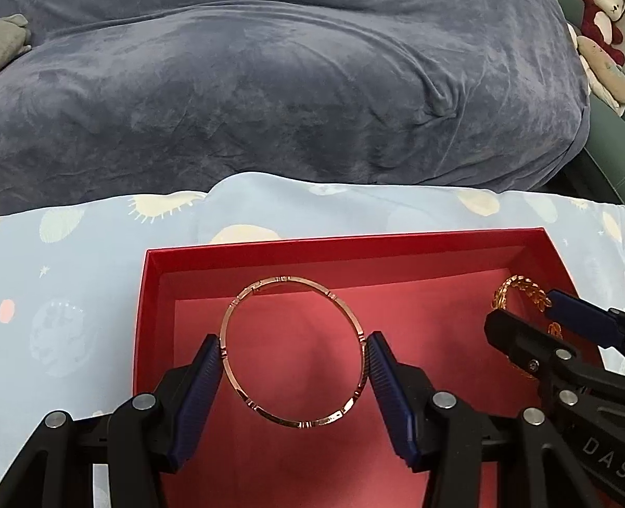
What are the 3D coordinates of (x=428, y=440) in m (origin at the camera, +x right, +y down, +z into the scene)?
(0.028, 0.044, 0.063)

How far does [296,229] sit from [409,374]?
138mm

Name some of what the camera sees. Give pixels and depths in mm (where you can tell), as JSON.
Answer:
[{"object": "red box", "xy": [344, 250], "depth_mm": 156}, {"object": "rose-gold bangle", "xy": [240, 385]}, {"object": "red tray", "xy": [159, 313], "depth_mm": 138}, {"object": "planet-print cloth", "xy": [5, 313]}]

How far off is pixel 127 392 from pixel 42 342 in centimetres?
7.1

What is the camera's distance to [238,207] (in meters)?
0.212

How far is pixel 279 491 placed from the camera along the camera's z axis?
12.1cm

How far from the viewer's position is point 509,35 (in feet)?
2.199

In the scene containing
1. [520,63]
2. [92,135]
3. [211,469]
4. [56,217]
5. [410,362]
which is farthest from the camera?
[520,63]

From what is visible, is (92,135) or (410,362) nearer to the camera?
(410,362)

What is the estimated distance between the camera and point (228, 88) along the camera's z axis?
509mm

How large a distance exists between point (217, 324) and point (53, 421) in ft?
0.372

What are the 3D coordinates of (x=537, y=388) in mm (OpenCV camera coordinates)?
(152, 89, 161)

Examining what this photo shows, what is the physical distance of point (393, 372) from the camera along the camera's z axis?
8.7 centimetres

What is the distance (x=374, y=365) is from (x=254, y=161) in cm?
61.0

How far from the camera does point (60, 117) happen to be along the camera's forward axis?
439 mm

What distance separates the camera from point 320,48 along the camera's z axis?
528mm

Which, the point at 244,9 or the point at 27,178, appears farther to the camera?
the point at 244,9

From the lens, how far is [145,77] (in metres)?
0.462
